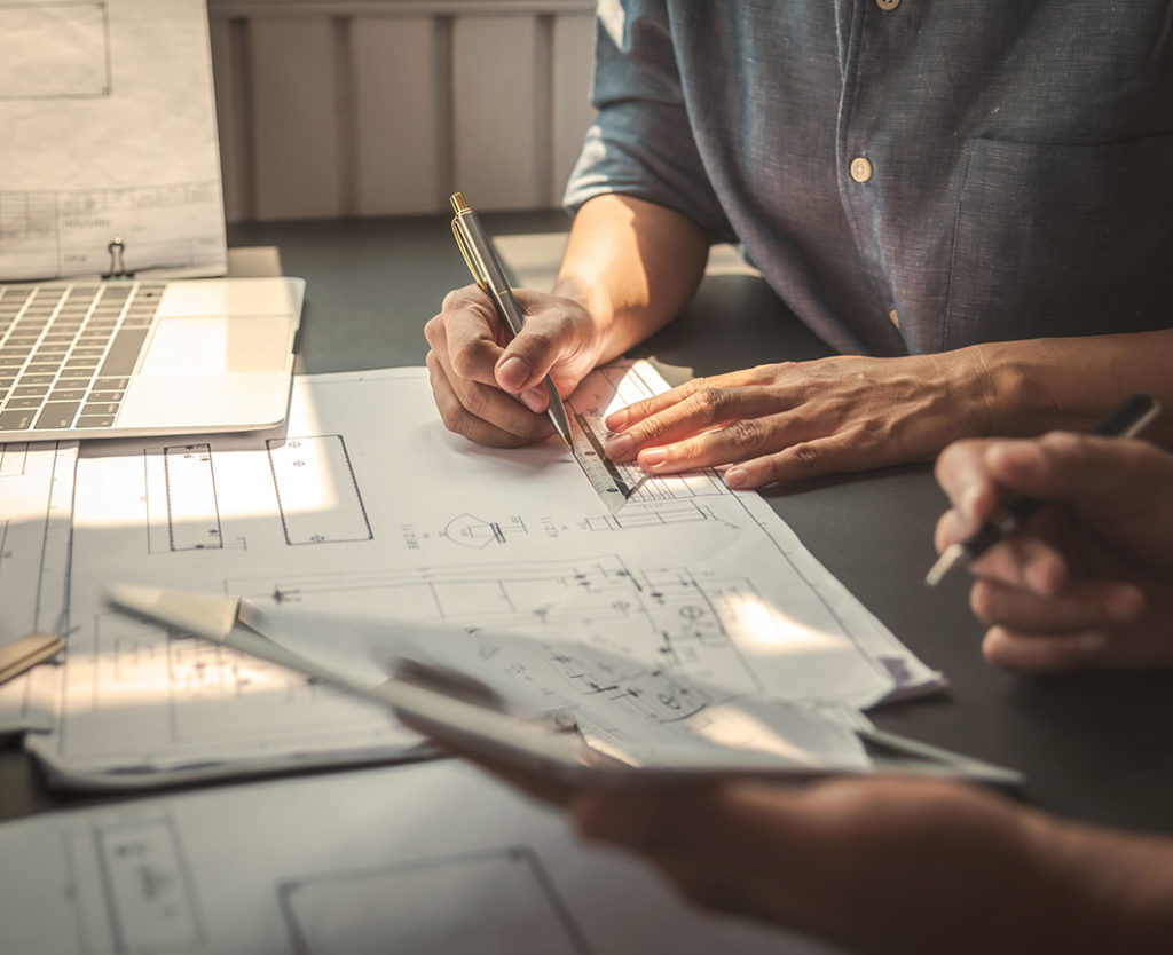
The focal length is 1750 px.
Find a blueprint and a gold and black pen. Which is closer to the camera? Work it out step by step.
Blueprint: at (424, 567), depth ≈ 70.3 cm
Gold and black pen: at (498, 293), depth ≈ 85.8 cm
Compare the depths: 70.3 < 85.8
Closer: blueprint
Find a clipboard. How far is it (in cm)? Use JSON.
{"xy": [508, 732], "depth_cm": 58.1}
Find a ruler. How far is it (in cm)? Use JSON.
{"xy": [600, 465], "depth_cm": 80.3}
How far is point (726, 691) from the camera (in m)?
0.634
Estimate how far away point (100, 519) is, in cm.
73.4
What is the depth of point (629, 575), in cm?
70.1
